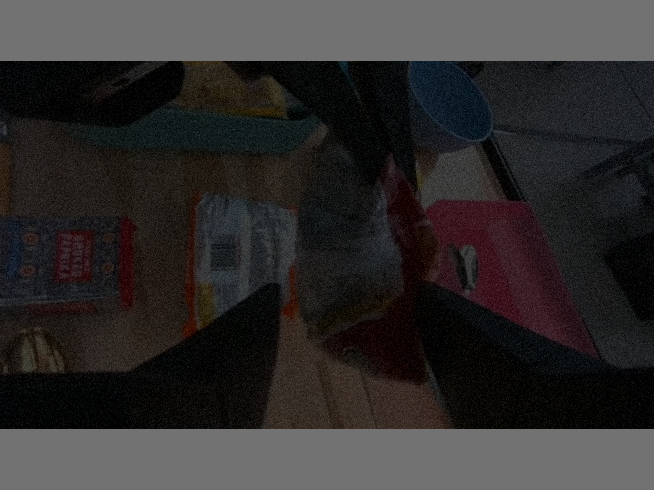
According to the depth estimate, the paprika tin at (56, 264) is 8.9 inches from the camera.
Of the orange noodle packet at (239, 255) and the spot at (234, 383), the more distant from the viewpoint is the orange noodle packet at (239, 255).
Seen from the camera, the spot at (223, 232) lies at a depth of 11.5 inches.
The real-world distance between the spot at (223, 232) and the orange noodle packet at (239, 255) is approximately 0.9 inches.
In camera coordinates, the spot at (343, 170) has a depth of 4.9 inches.
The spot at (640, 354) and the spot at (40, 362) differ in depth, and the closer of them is the spot at (40, 362).
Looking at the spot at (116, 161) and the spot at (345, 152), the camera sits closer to the spot at (345, 152).
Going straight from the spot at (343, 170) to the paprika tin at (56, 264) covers 8.5 inches.
